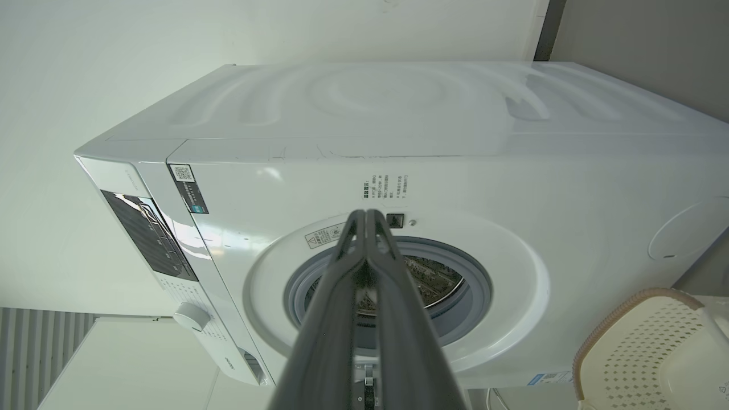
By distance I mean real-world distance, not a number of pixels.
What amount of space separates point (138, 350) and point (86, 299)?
0.417 meters

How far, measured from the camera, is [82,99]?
792 millimetres

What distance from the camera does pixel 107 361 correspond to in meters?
1.176

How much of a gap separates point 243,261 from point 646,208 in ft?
1.675

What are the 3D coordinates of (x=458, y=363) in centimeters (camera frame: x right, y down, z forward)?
(20.1, 33.7, 58.1)

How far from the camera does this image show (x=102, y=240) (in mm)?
1105

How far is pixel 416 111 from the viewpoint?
1.288 ft

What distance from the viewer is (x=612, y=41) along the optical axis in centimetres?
56.4

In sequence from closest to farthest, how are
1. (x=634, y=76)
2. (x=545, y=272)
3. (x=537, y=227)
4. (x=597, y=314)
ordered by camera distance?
(x=537, y=227), (x=545, y=272), (x=597, y=314), (x=634, y=76)

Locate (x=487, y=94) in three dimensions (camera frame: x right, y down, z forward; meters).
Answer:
(0.204, -0.174, 0.456)

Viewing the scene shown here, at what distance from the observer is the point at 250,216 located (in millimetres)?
331

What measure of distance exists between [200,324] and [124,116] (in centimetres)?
71.7

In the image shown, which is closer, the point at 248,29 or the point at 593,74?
the point at 593,74

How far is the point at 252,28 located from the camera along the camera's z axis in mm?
710

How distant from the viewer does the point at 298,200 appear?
0.315 metres

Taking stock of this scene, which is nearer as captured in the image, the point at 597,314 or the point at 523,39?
the point at 597,314

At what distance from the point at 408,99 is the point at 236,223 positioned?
1.008 feet

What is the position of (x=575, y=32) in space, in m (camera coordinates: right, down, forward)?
(0.528, -0.419, 0.671)

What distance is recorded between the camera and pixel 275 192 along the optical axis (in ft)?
1.014

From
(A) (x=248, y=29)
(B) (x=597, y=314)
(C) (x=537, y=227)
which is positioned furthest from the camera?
(A) (x=248, y=29)

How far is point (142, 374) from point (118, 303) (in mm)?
416

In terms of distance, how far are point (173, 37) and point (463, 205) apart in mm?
837

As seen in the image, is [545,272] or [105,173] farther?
[545,272]
